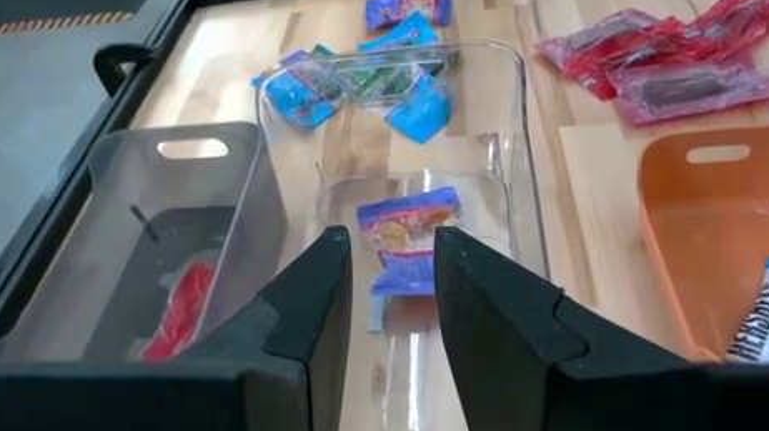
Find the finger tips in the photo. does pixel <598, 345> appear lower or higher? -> lower
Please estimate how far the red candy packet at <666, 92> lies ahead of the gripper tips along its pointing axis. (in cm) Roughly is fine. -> 31
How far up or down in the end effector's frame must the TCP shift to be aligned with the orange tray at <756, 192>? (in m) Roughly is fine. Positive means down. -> 0.08
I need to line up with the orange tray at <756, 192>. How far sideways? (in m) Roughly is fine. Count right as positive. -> 0.24
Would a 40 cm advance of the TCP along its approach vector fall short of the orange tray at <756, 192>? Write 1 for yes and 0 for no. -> 0
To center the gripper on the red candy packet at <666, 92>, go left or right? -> right
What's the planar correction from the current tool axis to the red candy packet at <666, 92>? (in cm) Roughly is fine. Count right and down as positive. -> 24, 4
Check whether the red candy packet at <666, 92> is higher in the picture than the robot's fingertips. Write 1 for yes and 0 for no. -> 1
